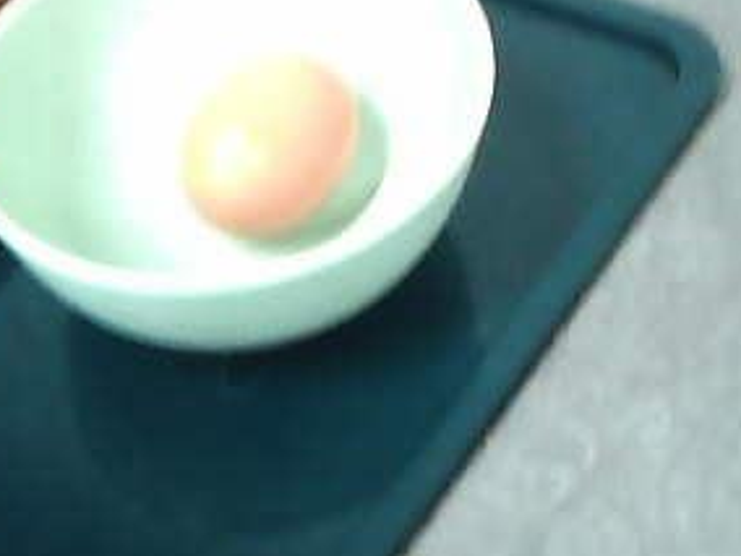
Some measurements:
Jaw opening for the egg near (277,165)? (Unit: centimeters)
roughly 5.0 centimeters
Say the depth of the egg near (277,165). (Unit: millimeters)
The depth is 300 millimeters.
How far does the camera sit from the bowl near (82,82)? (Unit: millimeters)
Roughly 327 millimeters from the viewpoint.
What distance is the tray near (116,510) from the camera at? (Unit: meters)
0.296 meters from the camera.
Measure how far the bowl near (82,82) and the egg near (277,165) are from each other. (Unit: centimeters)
~6.7 centimeters
